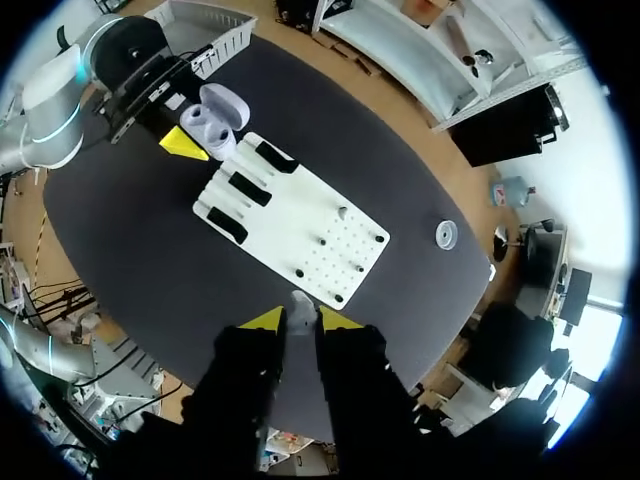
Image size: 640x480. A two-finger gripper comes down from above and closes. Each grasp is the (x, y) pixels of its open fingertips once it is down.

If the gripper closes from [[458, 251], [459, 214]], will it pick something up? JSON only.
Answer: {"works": false, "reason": "misses"}

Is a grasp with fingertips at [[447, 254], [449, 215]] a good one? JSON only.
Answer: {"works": true}

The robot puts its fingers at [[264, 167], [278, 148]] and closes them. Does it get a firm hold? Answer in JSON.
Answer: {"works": true}

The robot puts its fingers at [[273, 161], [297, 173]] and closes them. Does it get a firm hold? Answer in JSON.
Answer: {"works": false, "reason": "finger_hits_object"}

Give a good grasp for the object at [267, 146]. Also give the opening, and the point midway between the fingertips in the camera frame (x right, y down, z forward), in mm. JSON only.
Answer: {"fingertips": [[267, 171], [283, 150]], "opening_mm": 42, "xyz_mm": [-48, -110, 307]}

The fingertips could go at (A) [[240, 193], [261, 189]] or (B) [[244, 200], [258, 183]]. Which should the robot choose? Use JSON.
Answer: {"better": "B", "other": "too_narrow"}

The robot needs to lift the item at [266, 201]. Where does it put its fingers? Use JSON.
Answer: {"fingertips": [[242, 202], [258, 179]]}

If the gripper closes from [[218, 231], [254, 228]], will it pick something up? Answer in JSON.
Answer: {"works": false, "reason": "slips"}

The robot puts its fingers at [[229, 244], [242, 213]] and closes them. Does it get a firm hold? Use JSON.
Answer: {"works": true}

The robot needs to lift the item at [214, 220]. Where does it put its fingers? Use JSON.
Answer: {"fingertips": [[222, 235], [237, 212]]}

